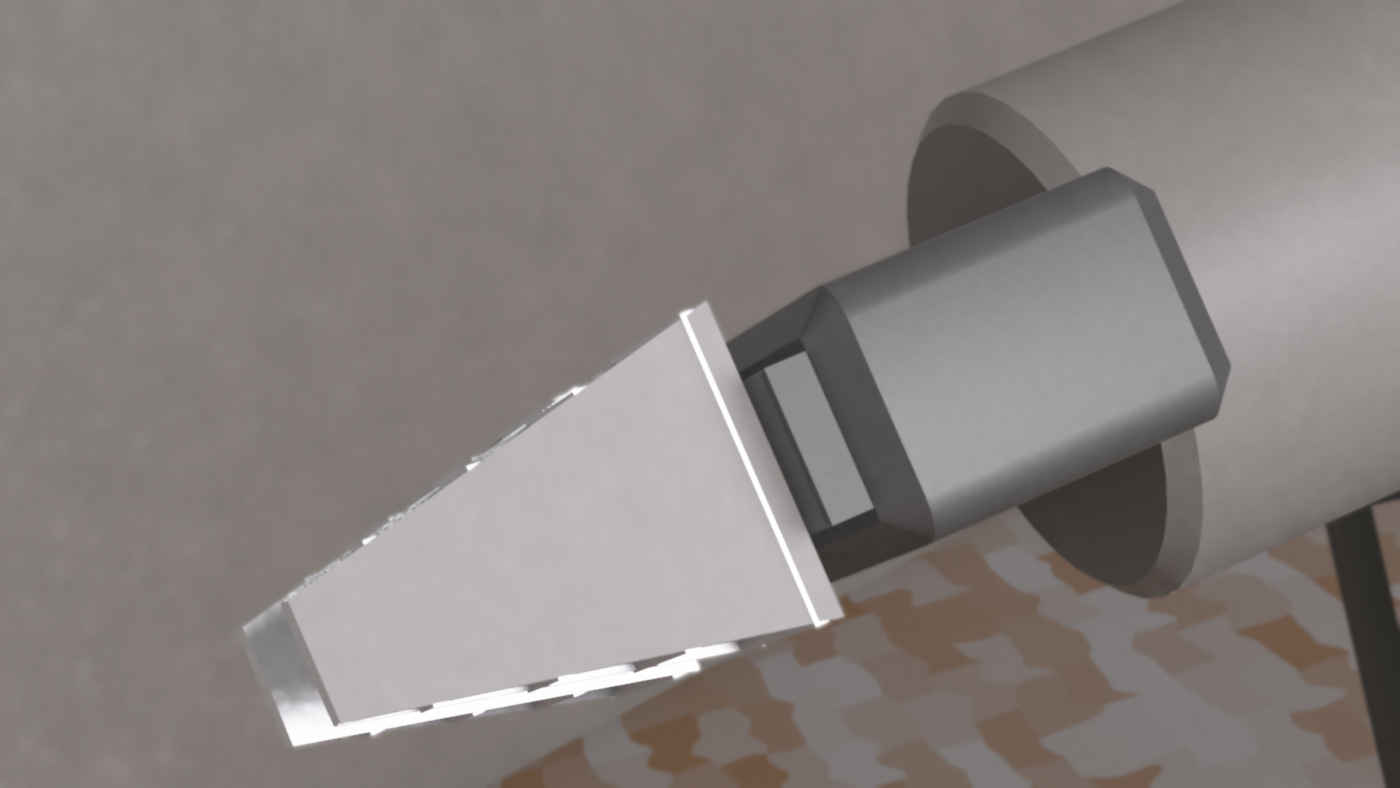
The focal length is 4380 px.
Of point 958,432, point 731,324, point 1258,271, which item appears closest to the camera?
point 958,432

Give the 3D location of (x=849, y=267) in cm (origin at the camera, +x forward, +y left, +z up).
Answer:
(428.0, -14.6, 12.4)

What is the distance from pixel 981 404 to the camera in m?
0.466

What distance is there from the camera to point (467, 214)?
13.037ft

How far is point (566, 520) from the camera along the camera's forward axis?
1.560 feet

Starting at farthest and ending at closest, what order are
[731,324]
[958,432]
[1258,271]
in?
[731,324]
[1258,271]
[958,432]

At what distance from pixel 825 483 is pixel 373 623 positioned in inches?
2.15

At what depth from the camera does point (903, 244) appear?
14.194 feet

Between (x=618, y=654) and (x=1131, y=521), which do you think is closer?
(x=618, y=654)

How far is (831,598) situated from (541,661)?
0.033 meters

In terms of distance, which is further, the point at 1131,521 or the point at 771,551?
the point at 1131,521

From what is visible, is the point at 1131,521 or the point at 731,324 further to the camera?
the point at 731,324

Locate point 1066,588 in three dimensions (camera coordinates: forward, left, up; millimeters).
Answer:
(4129, -346, -184)

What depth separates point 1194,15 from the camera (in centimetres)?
52.7

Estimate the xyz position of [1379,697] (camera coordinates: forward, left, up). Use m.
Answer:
(2.106, -0.327, -0.146)

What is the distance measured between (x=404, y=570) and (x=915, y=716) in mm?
3426

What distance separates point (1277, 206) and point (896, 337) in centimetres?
6.3

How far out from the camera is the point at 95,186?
3.715 m

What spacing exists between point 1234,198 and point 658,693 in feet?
11.959

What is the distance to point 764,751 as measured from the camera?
3901 mm

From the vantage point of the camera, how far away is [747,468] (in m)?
0.470

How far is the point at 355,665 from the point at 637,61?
363.3cm

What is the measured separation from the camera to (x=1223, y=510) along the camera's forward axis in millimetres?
510
